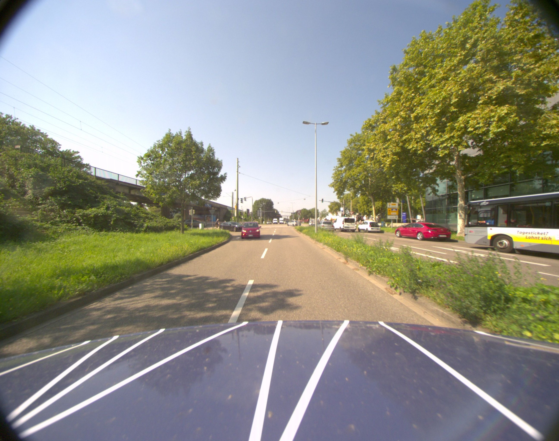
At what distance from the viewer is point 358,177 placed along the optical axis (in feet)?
94.5

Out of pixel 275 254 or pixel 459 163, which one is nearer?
pixel 275 254

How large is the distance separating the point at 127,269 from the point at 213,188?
10718 mm

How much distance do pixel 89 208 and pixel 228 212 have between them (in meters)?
64.7

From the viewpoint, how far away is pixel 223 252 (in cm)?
1056

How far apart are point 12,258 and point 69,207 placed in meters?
7.95

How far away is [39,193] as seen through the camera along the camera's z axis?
1210 cm

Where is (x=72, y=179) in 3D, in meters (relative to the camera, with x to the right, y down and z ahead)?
(-13.97, -2.92, 13.15)

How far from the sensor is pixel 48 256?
22.4ft

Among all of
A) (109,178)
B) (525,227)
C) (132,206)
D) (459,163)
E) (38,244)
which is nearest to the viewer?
(38,244)

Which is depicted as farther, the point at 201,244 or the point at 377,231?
the point at 377,231

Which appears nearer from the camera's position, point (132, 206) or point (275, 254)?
point (275, 254)

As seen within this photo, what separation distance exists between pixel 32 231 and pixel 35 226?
1.81 metres

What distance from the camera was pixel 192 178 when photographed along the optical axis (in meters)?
17.5

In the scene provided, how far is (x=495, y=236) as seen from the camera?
31.8 ft

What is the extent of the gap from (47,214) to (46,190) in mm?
1414

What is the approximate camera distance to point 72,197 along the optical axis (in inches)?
507

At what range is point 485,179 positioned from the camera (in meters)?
13.1

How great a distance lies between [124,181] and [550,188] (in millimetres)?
53175

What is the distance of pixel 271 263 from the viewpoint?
758 cm

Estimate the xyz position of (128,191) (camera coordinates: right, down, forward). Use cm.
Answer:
(-2212, -452, 2863)

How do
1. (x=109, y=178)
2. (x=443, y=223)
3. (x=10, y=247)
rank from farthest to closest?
(x=443, y=223) → (x=109, y=178) → (x=10, y=247)

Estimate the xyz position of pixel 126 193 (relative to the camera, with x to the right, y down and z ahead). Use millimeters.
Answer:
(-22001, -4134, 28086)
